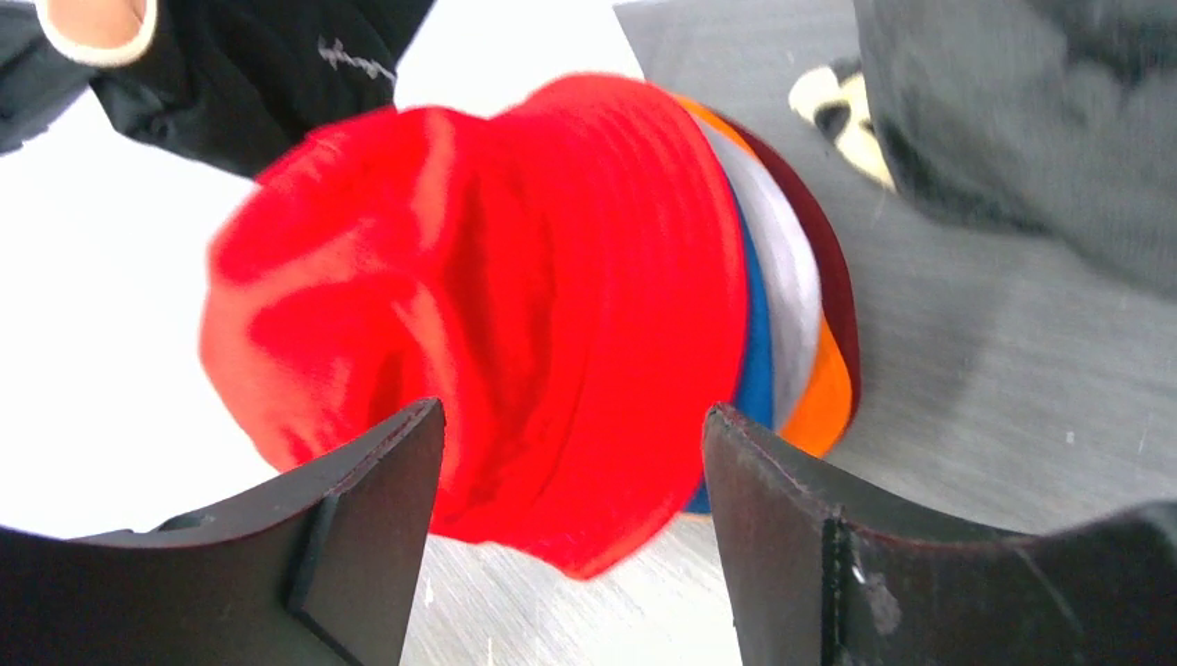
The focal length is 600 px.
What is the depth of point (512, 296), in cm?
19.5
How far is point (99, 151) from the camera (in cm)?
63.1
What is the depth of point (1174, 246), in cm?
20.7
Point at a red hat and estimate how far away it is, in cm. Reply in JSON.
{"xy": [487, 264], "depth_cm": 19.2}
